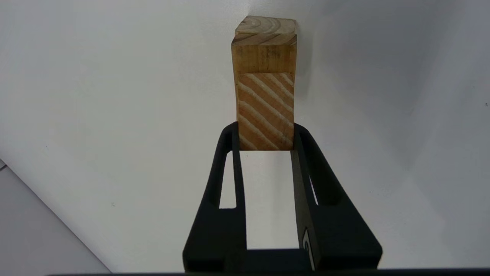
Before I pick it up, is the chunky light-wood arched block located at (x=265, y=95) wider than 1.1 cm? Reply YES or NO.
YES.
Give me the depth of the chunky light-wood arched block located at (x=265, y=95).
10.3 cm.
